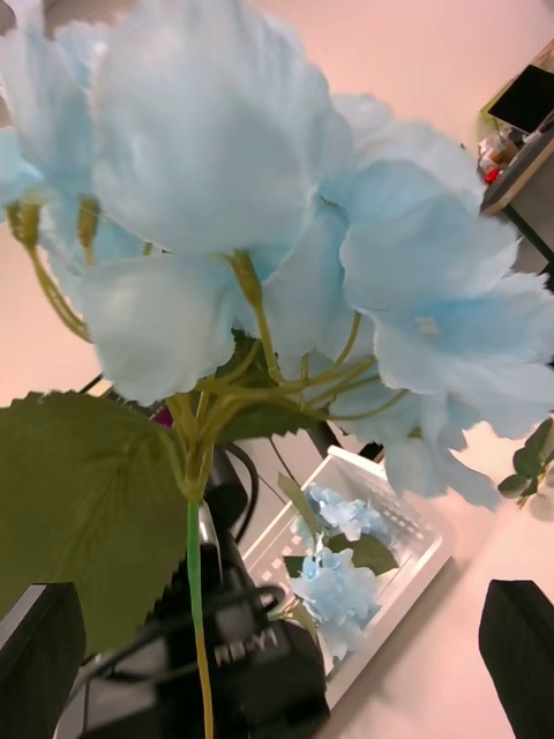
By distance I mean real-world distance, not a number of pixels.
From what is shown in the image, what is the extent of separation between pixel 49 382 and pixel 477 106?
8.351 ft

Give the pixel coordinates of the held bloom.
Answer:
[221,196]

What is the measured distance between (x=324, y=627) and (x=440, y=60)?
8.866 feet

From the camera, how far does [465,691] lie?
40.9 cm

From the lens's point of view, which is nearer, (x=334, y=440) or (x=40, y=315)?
(x=334, y=440)

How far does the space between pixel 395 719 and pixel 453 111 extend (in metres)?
2.663

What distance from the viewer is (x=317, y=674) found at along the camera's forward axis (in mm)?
206

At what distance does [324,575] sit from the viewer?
48.9cm

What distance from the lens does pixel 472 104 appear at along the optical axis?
7.630 feet

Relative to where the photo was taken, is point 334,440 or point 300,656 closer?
point 300,656

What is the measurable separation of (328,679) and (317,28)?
8.790 feet

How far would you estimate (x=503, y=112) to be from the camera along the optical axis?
213.1cm

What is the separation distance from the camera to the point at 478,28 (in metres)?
2.254

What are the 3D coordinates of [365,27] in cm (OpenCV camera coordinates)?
(46.9, -171.5, 223.5)

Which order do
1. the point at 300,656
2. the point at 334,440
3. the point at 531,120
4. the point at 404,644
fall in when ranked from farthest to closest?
the point at 531,120
the point at 334,440
the point at 404,644
the point at 300,656

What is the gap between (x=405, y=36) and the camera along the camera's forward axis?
2.249 meters

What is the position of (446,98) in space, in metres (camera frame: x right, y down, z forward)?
(0.901, -1.404, 2.314)

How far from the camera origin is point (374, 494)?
26.18 inches
